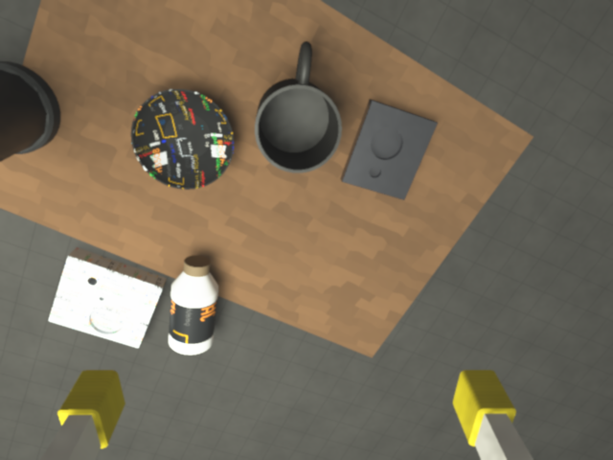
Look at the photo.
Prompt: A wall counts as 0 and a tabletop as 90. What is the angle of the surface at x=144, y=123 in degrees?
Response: 40

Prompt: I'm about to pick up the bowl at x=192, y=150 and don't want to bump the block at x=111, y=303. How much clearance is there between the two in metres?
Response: 0.129

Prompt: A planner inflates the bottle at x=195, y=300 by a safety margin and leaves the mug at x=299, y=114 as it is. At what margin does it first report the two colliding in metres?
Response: 0.150

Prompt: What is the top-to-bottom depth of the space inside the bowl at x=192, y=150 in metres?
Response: 0.028

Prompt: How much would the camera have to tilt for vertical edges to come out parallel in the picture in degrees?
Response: 66

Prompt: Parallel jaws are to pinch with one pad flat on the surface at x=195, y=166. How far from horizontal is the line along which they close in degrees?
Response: 49

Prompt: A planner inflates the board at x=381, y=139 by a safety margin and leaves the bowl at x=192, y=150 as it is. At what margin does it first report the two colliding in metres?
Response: 0.128

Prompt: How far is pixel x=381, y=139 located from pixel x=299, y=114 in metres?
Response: 0.097

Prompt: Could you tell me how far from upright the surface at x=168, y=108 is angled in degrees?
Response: 48

